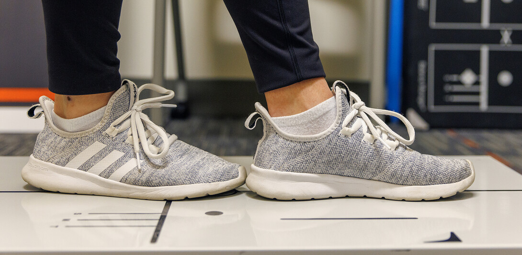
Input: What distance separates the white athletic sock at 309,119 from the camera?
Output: 64.3 cm
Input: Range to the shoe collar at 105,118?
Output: 66.8 cm
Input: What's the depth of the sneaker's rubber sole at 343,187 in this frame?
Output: 65.8 cm
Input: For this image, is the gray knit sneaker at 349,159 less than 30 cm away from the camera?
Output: no
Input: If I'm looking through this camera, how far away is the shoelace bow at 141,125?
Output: 67.2 cm
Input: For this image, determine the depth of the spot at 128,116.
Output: 68.1 cm
